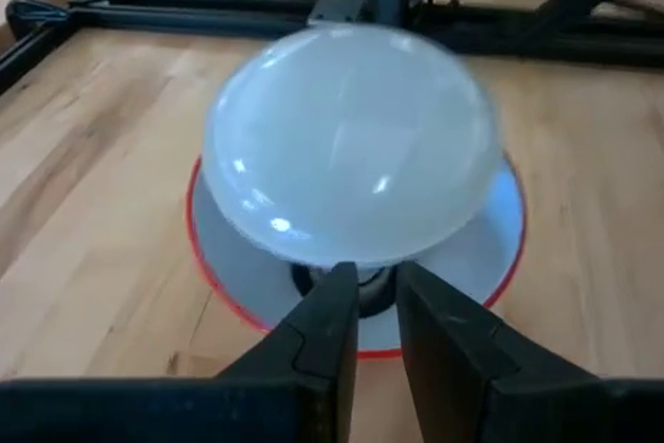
**From the gripper's perspective, how far above or below its aim is the white lightbulb? Round it.**
4cm up

**Check whether the white lightbulb lies right of the TCP.**
no

**If the hand keeps moving straight where it points, how far until the fingertips are level with the white lightbulb? Round it.**
about 5cm

